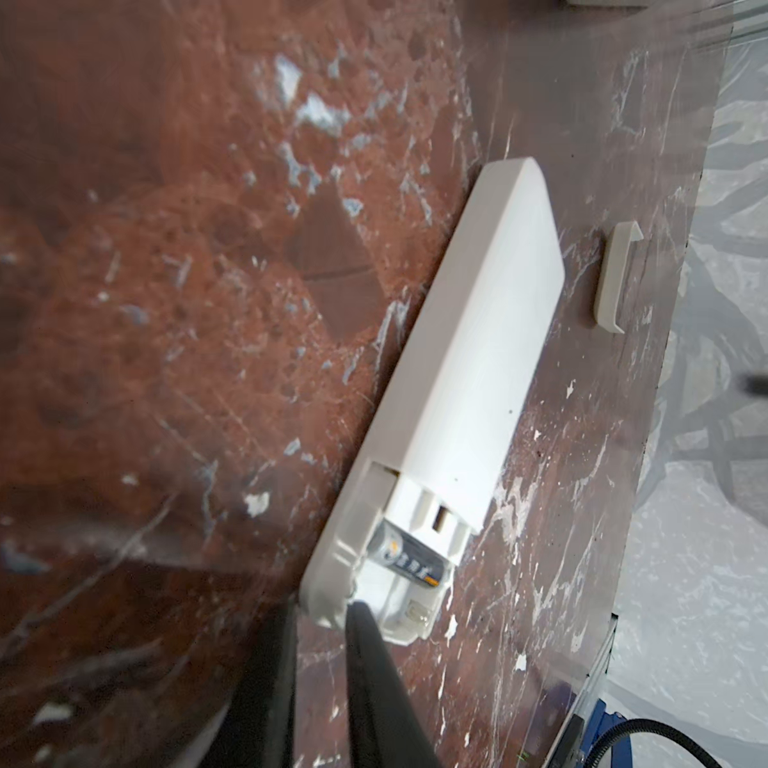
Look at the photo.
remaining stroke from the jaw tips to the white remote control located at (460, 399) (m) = 0.031
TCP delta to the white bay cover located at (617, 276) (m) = right 0.168, up 0.030 and forward 0.176
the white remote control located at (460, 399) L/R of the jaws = right
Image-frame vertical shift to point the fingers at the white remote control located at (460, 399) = up
